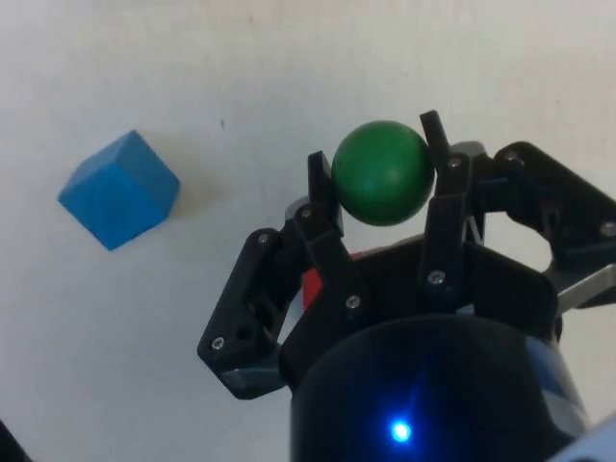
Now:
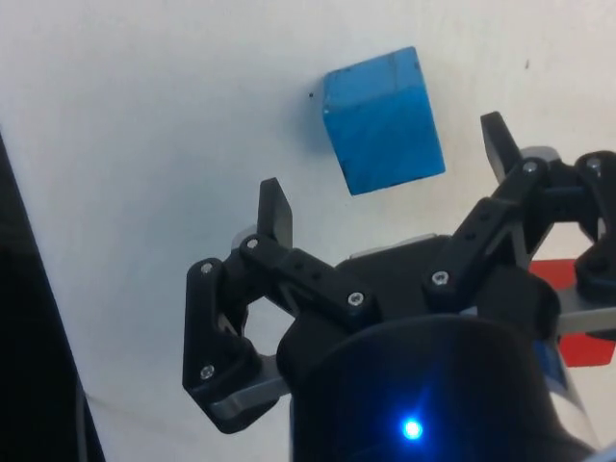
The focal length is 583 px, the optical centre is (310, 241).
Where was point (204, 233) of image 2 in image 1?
[51, 300]
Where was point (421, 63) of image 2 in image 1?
[145, 139]
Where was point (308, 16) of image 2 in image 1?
[50, 126]
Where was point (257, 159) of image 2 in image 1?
[63, 234]
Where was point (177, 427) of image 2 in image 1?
out of view
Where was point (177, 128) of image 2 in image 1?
out of view
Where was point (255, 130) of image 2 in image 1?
[52, 214]
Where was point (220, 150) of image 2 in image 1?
[34, 234]
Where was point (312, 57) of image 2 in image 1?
[67, 153]
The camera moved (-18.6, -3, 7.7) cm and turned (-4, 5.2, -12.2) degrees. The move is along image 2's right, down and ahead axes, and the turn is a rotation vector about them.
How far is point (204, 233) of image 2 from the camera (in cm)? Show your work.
Same point in image 1: (51, 300)
Lens distortion: small
Corrected for the turn = (51, 300) rotated by (4, -5.2, 12.2) degrees = (-17, 197)
Disparity in x = -17 − 204 = -221 px
Pixels from centre = -17 − 310 = -327 px
Depth = (focal length × move right − pixels from centre × move ahead) ÷ disparity = (583 × (-18.6) − (-327) × 7.7) ÷ (-221) = (-10843.8 − (-2517.9)) ÷ (-221) = -8325.9 ÷ (-221) = 37.7 cm
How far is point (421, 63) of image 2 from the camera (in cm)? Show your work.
Same point in image 1: (145, 139)
Lens distortion: small
Corrected for the turn = (145, 139) rotated by (4, -5.2, 12.2) degrees = (114, 53)
Disparity in x = 114 − 421 = -307 px
Pixels from centre = 114 − 310 = -196 px
Depth = (focal length × move right − pixels from centre × move ahead) ÷ disparity = (583 × (-18.6) − (-196) × 7.7) ÷ (-307) = (-10843.8 − (-1509.2)) ÷ (-307) = -9334.6 ÷ (-307) = 30.4 cm
